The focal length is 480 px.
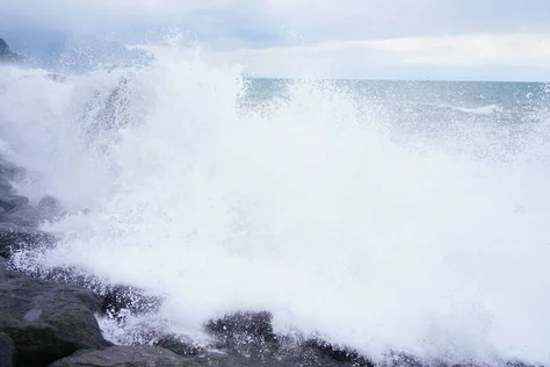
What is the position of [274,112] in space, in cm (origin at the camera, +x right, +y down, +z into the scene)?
(-1, -137, 921)

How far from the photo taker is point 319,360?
433cm

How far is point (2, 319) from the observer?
3744mm

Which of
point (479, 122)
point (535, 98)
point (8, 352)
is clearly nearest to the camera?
point (8, 352)

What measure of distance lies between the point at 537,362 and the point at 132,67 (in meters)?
8.41

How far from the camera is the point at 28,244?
229 inches

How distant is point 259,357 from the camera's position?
4.16 meters

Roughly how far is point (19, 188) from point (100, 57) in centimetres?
463

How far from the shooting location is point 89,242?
6037 mm

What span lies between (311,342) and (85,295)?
7.08ft

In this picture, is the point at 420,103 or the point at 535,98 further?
the point at 535,98

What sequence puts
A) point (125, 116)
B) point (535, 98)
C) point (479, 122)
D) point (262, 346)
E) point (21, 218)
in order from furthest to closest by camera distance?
1. point (535, 98)
2. point (479, 122)
3. point (125, 116)
4. point (21, 218)
5. point (262, 346)

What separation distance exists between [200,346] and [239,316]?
0.59 m

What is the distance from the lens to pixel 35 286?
4.44 meters

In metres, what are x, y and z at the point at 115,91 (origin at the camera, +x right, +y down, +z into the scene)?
(-3.19, -1.84, 9.50)

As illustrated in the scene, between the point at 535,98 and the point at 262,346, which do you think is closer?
the point at 262,346

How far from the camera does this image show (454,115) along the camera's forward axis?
24.6m

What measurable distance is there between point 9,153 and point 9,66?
8.52 m

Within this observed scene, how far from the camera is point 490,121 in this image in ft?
76.4

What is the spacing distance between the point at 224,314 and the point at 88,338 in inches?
51.0

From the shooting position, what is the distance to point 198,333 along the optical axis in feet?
14.5

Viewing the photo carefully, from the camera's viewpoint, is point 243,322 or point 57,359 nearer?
point 57,359

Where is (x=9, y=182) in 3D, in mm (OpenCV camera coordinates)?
(-5264, -13, 9440)
